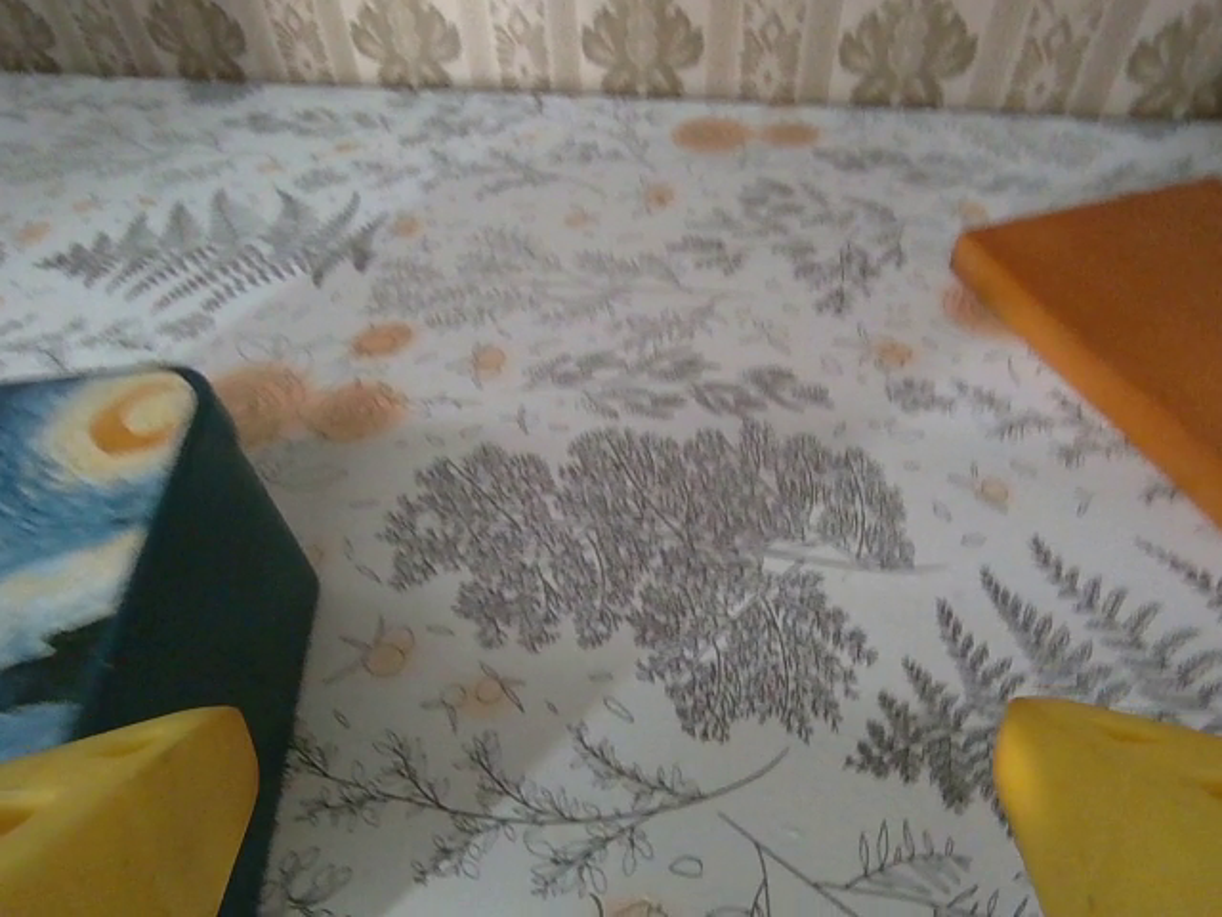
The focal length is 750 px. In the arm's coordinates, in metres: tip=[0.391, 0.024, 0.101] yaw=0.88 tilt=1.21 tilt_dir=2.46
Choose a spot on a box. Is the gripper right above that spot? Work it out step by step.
Box: pixel (191, 574)
Spot straight below the gripper: (641, 913)
Gap right in the image ≈ -0.084 m
Gap up in the image ≈ 0.046 m
Image right, in the arm's axes = (cos(yaw), sin(yaw)) = (cos(0.88), sin(0.88)) = (0.637, 0.771)
Image up, in the arm's axes = (-sin(yaw), cos(yaw)) = (-0.771, 0.637)
Move = gap right · image right + gap up · image up = -0.084 · (0.637, 0.771) + 0.046 · (-0.771, 0.637) = (-0.089, -0.035) m
Goal = tip + move = (0.391, 0.024) + (-0.089, -0.035) = (0.302, -0.011) m
Distance to move = √((-0.089)² + (-0.035)²) = 0.096 m
Lined up (within 0.02 m)? 0.096 ≥ 0.02, so no
